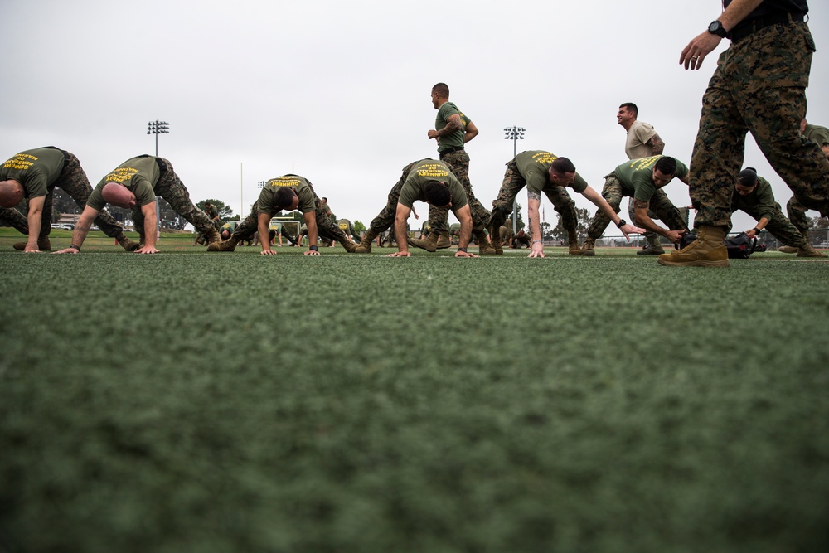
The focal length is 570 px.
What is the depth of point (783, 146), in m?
2.836
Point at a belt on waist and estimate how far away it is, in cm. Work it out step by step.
Location: (763, 23)
Endpoints: (728, 34), (804, 13)
Apparent span = √((804 − 728)² + (34 − 13)²) = 79 px
Physical span ≈ 39.4 cm
Distance from the camera = focal length × physical span ÷ apparent span = 570 × 39.4 ÷ 79 = 284.3 cm
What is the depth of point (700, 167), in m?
3.087
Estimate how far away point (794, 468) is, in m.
1.239
